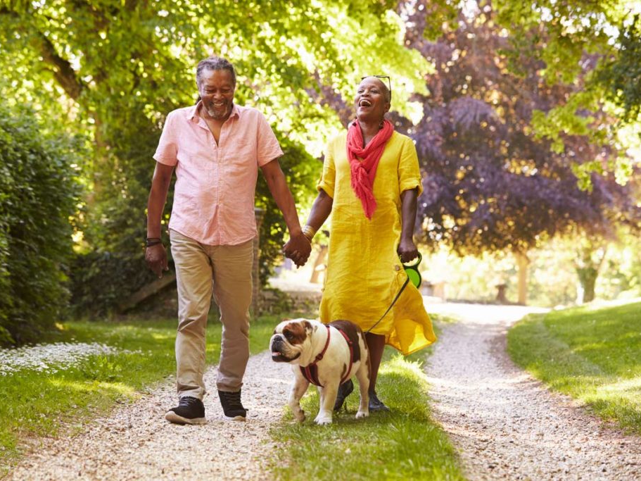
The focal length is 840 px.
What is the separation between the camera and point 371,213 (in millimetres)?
5829

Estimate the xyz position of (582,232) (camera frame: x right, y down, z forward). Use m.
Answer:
(9.33, -0.28, 29.90)

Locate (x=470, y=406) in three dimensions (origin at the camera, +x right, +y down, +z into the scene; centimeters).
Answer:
(135, 150, 755)

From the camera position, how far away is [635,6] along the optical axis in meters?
16.4

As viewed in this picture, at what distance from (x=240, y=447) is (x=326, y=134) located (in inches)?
560

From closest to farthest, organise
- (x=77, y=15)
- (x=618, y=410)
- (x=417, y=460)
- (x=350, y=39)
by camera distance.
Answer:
(x=417, y=460)
(x=618, y=410)
(x=77, y=15)
(x=350, y=39)

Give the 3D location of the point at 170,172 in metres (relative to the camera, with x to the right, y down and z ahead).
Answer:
(-1.10, -0.50, 6.12)

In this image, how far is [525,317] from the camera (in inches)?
805

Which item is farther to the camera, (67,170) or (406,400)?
(67,170)

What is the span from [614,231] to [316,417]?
24.8 metres

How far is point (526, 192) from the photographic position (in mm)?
26513

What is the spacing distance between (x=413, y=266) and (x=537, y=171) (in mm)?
22533

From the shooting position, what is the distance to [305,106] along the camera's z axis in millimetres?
17857

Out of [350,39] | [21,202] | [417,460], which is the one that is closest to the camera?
[417,460]

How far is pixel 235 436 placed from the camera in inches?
211

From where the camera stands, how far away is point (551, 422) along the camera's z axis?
6740mm

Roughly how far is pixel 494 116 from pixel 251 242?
2140 centimetres

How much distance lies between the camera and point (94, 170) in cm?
1841

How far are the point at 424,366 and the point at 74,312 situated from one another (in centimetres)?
1002

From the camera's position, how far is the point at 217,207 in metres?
5.71

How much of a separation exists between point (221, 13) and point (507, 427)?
10541 millimetres

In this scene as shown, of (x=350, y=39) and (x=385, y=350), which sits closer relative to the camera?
(x=385, y=350)
